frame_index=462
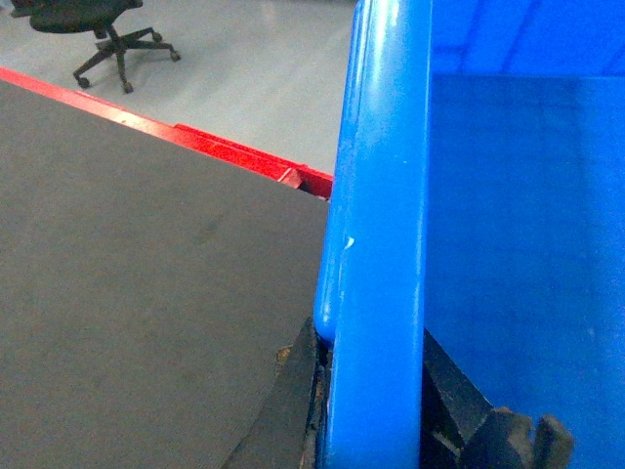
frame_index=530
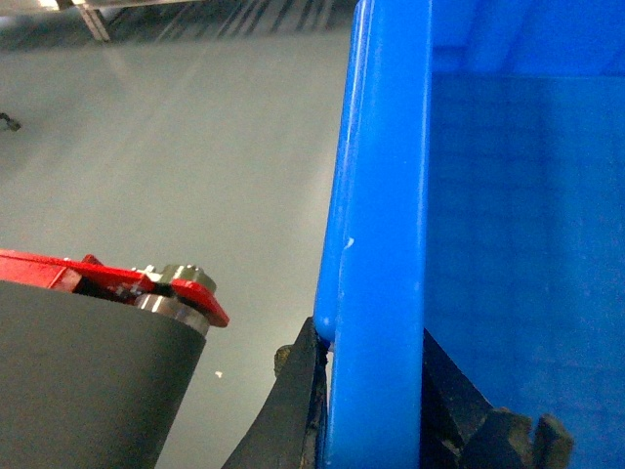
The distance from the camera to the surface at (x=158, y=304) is 16.1in.
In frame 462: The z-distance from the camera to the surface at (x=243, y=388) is 13.1in.
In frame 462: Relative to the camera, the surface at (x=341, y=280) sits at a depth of 2.8in.
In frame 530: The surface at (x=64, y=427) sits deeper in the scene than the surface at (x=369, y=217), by 10.4in.
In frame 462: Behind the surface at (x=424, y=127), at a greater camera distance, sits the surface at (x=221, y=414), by 9.6in.
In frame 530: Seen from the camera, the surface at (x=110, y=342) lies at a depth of 14.7in.
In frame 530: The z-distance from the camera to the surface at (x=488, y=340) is 8.4in.
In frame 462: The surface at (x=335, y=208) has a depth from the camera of 3.0in.
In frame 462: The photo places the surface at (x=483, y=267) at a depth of 9.3in.
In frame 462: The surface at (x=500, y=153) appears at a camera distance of 9.3in.
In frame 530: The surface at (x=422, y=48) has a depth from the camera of 3.2in.
